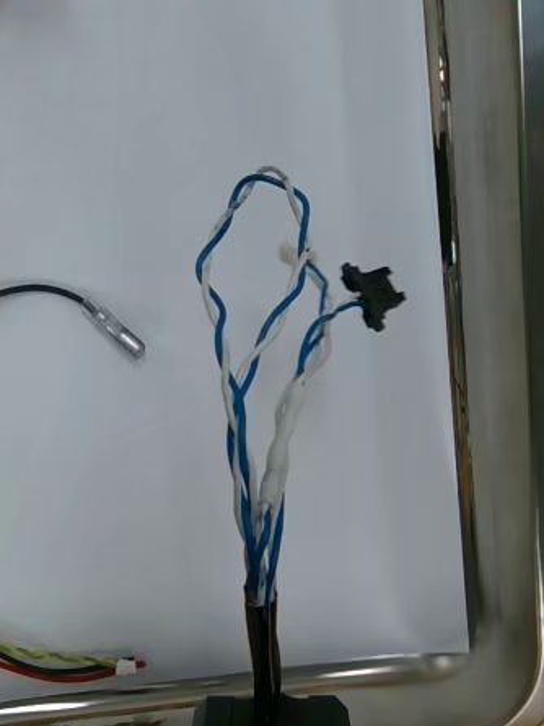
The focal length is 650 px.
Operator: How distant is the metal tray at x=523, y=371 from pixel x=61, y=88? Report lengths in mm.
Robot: 145
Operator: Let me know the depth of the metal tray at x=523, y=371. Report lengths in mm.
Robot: 167
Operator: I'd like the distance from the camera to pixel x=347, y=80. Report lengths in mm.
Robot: 181
